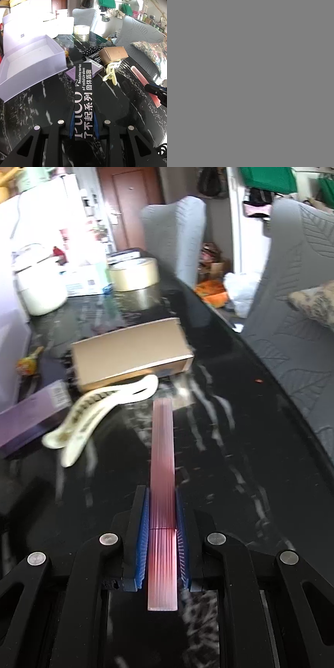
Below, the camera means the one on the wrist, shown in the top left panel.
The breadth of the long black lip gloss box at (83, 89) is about 2.4 centimeters.
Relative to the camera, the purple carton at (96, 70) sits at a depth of 20.0 centimeters.
